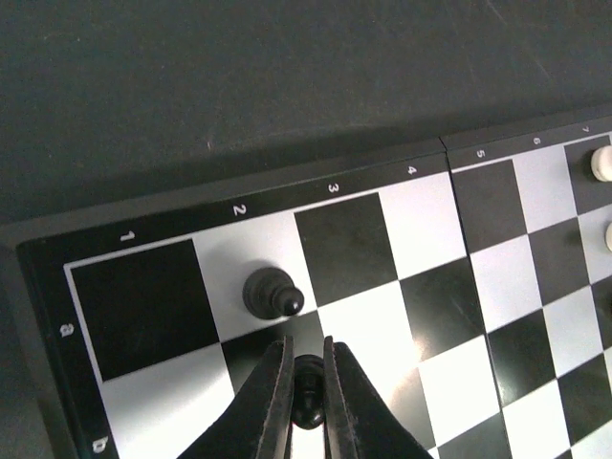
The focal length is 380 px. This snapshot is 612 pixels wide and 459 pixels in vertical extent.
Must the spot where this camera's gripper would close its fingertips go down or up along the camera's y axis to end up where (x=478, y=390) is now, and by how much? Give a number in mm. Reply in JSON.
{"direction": "down", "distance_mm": 27}

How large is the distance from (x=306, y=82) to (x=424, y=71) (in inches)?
2.10

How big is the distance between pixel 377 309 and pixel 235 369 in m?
0.050

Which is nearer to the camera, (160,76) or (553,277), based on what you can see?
(160,76)

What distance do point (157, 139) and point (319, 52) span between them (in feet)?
0.221

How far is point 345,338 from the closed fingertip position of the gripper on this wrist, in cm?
2.9

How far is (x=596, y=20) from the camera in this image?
0.193m

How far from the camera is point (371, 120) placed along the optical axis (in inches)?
5.73

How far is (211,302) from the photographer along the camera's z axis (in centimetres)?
10.8

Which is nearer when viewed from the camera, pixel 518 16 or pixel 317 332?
pixel 317 332

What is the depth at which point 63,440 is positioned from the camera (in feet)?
0.312

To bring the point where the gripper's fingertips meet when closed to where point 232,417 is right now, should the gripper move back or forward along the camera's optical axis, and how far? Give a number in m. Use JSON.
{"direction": "back", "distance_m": 0.039}

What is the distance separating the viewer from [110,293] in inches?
3.90

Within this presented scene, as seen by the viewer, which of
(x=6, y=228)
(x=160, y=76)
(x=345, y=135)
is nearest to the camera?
(x=6, y=228)

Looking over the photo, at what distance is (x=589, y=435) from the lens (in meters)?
0.163

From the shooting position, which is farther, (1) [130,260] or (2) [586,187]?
(2) [586,187]

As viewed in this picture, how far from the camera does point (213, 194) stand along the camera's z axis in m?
0.110

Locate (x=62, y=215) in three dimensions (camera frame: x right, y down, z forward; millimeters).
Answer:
(-64, -4, 97)

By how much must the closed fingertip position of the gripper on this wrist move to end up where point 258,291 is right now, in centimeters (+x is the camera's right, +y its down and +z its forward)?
(-1.4, -1.6, 1.0)

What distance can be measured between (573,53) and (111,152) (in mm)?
217

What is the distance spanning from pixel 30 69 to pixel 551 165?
0.628 ft

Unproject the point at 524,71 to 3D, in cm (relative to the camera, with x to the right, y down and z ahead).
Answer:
(10.2, -7.6, 17.5)

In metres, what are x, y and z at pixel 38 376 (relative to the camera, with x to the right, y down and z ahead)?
(-0.068, 0.037, 0.094)

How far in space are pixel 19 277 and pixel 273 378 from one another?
2.80 inches

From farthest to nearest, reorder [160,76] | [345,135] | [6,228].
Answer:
[345,135], [160,76], [6,228]

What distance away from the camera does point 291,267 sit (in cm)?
11.7

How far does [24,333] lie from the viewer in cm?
9.4
